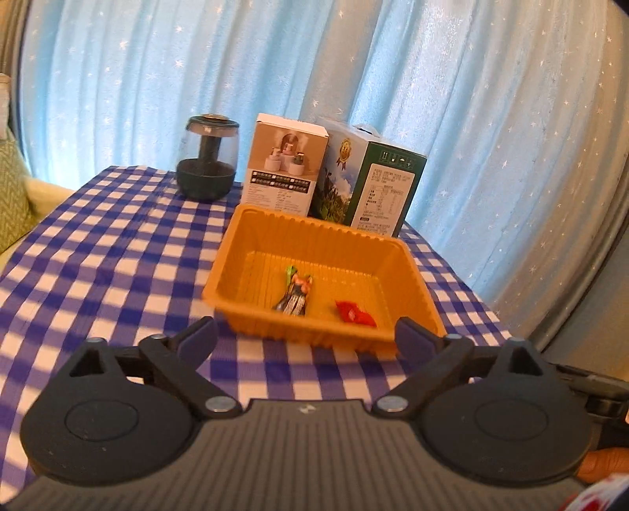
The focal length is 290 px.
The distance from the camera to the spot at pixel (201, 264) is 15.4 inches.
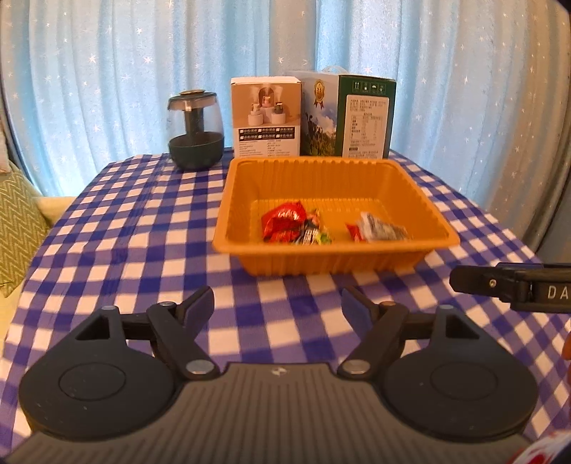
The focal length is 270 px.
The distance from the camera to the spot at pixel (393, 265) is 11.6 inches.
